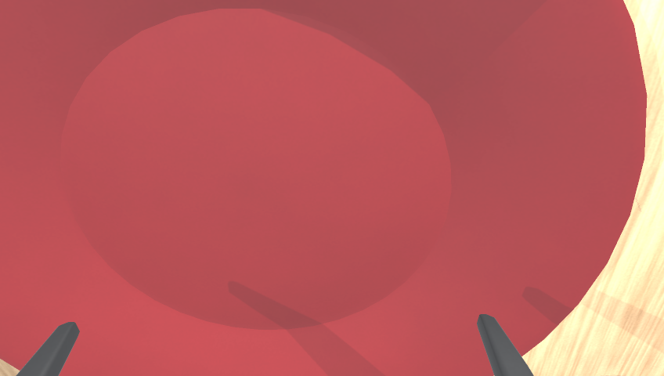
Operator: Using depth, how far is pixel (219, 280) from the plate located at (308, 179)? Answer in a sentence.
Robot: The real-world distance between pixel (219, 280) and the plate located at (308, 179) is approximately 49 mm.
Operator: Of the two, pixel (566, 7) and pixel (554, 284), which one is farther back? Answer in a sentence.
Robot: Of the two, pixel (566, 7) and pixel (554, 284), the farther is pixel (554, 284).
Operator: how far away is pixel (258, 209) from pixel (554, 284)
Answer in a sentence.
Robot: The straight-line distance between pixel (554, 284) and pixel (258, 209) is 90 mm.
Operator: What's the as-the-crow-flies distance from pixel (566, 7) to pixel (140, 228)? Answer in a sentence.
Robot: The distance separating pixel (566, 7) and pixel (140, 228) is roughly 124 mm.
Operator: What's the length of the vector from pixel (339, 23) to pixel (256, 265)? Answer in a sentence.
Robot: The Euclidean distance from pixel (339, 23) to pixel (256, 265) measures 80 mm.
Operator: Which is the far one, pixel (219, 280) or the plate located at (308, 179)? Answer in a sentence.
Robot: Checking pixel (219, 280) against the plate located at (308, 179), the farther from the camera turns out to be pixel (219, 280).
